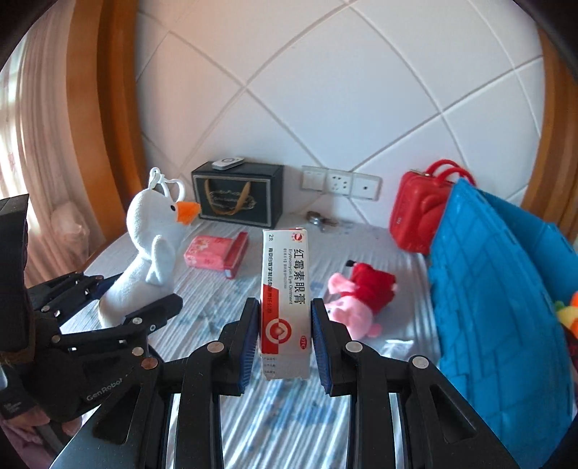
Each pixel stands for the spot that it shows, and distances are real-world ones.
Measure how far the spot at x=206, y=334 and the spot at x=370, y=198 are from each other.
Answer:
24.0 in.
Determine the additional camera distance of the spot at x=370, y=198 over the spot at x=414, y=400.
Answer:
24.5 in.
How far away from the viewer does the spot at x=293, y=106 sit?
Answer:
21.8 in.
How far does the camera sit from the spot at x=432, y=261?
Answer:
17.1 in.
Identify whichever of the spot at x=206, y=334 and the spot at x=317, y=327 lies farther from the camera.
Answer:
The spot at x=206, y=334.
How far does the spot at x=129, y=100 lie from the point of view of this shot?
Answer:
20.6 in.
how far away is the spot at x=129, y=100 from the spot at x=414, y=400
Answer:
37.3 in.
